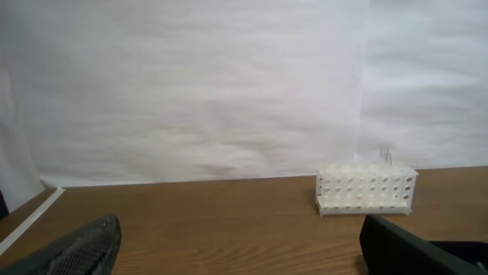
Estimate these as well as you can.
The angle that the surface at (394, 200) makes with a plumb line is 1 degree.
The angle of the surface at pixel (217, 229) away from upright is 90 degrees.
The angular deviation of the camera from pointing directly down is 72 degrees.
